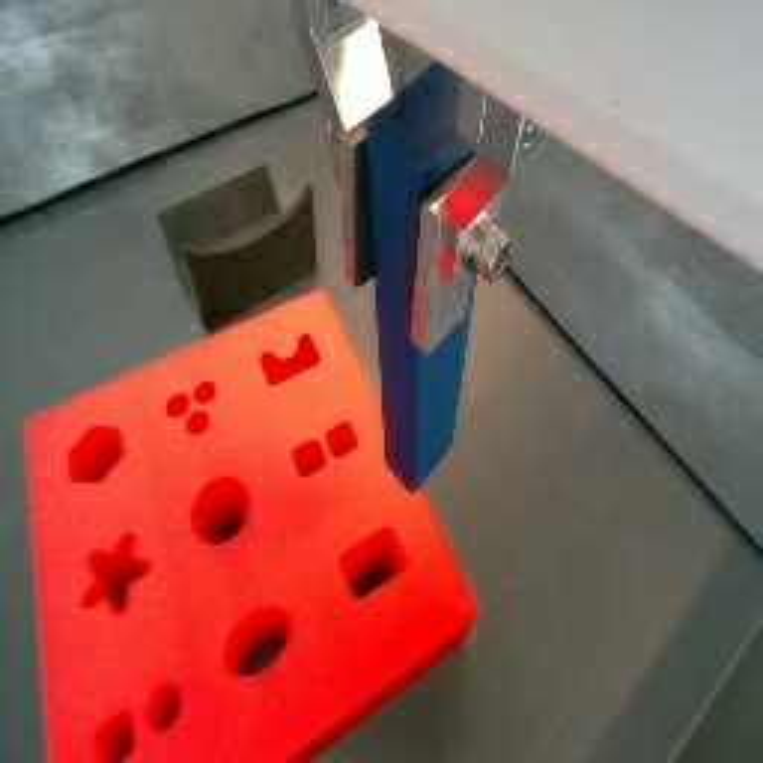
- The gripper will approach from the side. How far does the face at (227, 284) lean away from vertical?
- roughly 1°
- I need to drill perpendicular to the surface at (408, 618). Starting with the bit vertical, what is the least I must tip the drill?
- roughly 1°
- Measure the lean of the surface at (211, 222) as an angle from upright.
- roughly 40°
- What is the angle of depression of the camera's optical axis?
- roughly 52°
